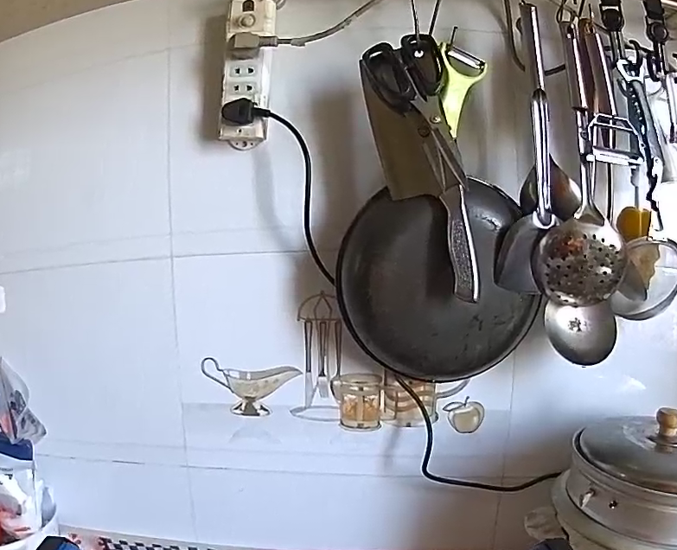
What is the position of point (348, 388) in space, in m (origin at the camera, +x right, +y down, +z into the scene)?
(0.013, 0.146, 0.675)

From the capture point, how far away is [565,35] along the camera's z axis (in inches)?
21.44

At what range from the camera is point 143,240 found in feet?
2.252

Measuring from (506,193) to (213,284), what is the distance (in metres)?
0.390

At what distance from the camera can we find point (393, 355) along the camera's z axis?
0.600 meters

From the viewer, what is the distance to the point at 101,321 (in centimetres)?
69.9

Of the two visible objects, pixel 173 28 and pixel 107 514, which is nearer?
pixel 173 28

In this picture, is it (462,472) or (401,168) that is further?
(462,472)

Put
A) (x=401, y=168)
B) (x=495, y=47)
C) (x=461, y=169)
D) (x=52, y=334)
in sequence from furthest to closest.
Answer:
(x=52, y=334) > (x=495, y=47) > (x=401, y=168) > (x=461, y=169)

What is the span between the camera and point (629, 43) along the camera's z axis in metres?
0.549

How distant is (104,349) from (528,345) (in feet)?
1.900

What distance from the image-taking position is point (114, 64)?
2.213 feet

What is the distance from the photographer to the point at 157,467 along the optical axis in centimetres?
70.5

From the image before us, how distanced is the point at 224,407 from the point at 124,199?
318 mm

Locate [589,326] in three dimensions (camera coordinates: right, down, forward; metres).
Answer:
(0.295, 0.048, 0.578)

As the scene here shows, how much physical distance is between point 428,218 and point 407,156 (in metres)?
0.071

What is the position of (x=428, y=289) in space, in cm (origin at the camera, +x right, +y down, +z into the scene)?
(9.7, 1.4, 57.3)

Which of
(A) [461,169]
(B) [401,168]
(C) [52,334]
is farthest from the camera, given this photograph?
(C) [52,334]

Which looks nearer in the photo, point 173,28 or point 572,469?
point 572,469

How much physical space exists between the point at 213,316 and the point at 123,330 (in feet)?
0.450

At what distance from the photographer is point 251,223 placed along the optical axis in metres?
0.673

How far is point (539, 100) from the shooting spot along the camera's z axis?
0.543 m

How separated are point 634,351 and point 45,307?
83.7cm
